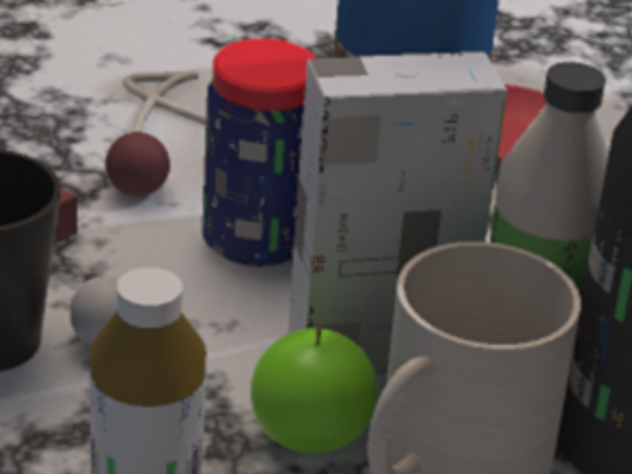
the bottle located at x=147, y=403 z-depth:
35 inches.
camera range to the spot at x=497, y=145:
38 inches.
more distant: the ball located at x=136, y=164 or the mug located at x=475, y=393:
The ball.
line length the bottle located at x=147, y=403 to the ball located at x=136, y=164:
11 inches.
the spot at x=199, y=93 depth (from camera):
50 inches.
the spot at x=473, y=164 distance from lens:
38 inches.
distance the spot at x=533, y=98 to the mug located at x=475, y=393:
17 inches.
